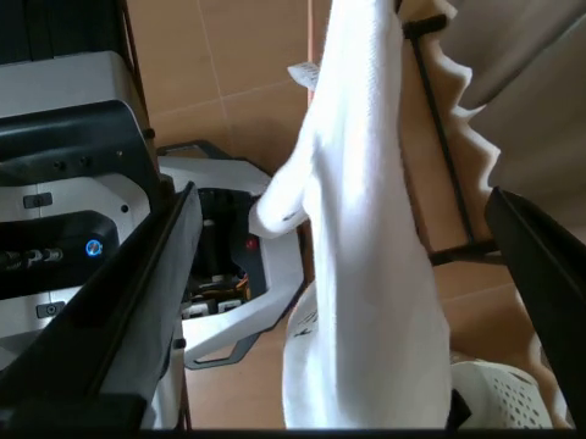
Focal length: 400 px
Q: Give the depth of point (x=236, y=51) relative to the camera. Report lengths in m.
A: 1.256 m, roughly.
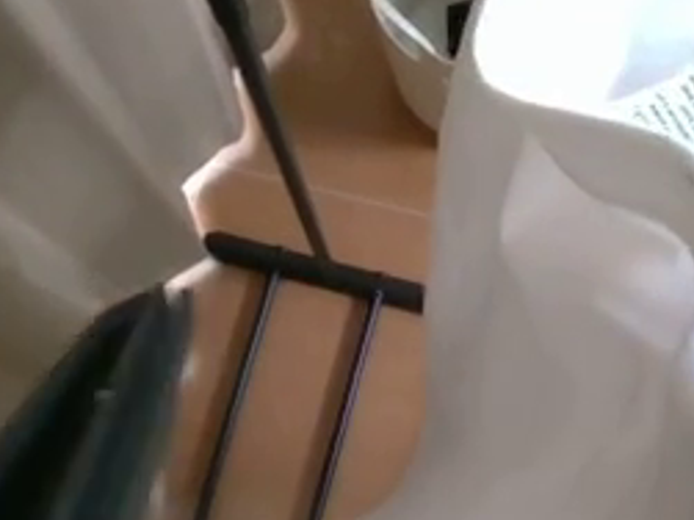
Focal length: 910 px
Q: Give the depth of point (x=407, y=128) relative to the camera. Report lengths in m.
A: 1.405 m, roughly.
